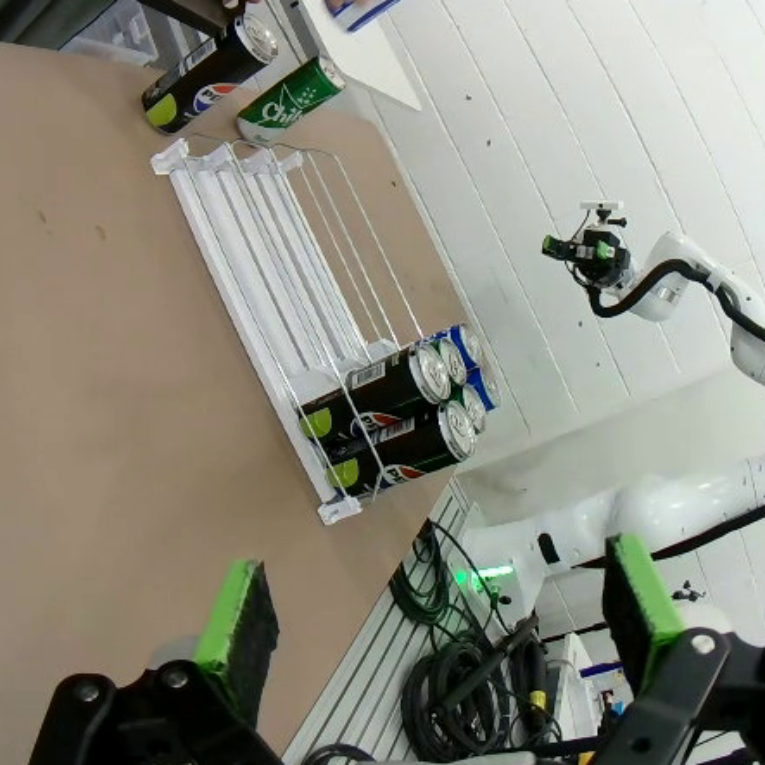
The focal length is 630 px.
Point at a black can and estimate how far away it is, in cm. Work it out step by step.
Location: (432, 441)
Endpoints: (329, 481), (472, 425)
Apparent size = sqrt((472 - 329)^2 + (481 - 425)^2) = 154 px
Physical size ≈ 14.2 cm
Depth = focal length * physical size / apparent size = 630 * 14.2 / 154 = 58.1 cm
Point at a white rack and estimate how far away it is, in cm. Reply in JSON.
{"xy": [240, 199], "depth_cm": 61.2}
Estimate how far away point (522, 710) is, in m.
1.068
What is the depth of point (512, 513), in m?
2.416
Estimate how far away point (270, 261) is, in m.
0.622
